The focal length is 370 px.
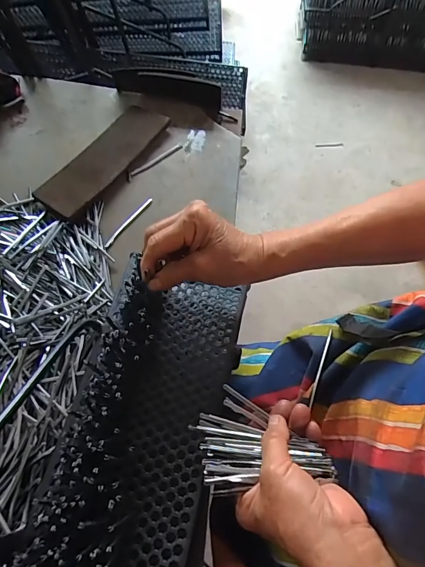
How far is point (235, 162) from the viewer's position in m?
0.62

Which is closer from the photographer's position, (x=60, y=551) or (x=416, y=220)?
(x=60, y=551)

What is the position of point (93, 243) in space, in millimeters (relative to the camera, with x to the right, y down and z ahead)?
(-170, -57, 534)

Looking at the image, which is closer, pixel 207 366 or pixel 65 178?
pixel 207 366

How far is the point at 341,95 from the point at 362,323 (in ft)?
4.42

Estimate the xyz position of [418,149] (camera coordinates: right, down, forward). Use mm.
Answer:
(724, -469, 1315)

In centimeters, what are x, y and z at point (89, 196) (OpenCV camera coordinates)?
(-18.2, -12.8, 55.2)

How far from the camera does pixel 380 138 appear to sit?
4.423ft

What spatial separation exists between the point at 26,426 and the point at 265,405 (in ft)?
0.89

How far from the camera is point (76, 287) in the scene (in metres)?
0.50

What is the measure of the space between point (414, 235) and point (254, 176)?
3.263 ft

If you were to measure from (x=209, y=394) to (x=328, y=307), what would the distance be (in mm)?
661

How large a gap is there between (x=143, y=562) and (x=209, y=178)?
500mm

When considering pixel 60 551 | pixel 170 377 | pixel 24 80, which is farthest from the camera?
pixel 24 80

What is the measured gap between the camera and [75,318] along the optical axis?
1.565ft

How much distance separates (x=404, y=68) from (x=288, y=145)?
67.3 centimetres

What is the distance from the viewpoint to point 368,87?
1.50 metres

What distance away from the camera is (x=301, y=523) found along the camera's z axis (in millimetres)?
254

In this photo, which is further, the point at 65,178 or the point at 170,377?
the point at 65,178

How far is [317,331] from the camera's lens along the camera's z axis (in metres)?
0.45

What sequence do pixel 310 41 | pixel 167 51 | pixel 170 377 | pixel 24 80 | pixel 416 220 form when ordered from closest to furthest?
pixel 416 220, pixel 170 377, pixel 24 80, pixel 167 51, pixel 310 41

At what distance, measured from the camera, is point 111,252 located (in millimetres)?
541

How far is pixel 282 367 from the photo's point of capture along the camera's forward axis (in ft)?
1.50
